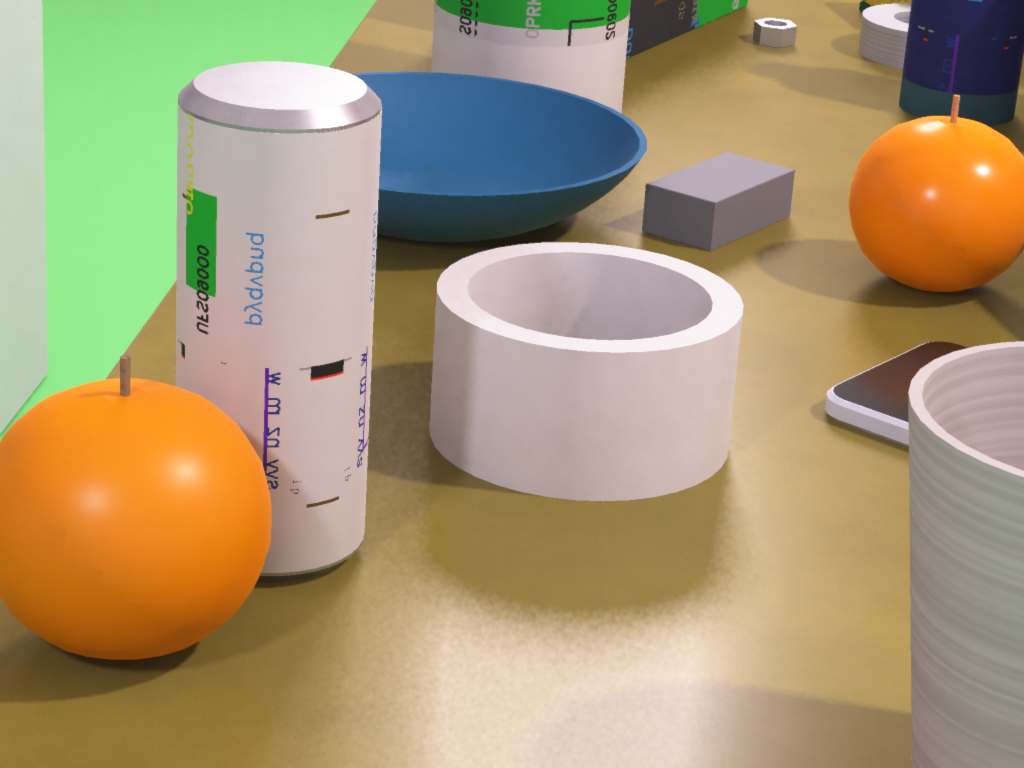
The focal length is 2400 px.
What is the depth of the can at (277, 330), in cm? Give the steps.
Real span ≈ 14.0 cm
Endpoints: (276, 581), (279, 62)
Span in the image = sqrt((279 - 276)^2 + (581 - 62)^2) = 519 px
Distance = focal length * real span / span in the image = 2400 * 14.0 / 519 = 64.7 cm
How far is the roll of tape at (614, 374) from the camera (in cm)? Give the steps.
Real span ≈ 9.3 cm
Endpoints: (433, 356), (734, 386)
Span in the image = sqrt((734 - 433)^2 + (386 - 356)^2) = 302 px
Distance = focal length * real span / span in the image = 2400 * 9.3 / 302 = 73.9 cm
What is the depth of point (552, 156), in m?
0.985
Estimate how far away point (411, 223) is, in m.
0.884
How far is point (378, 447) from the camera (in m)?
0.741
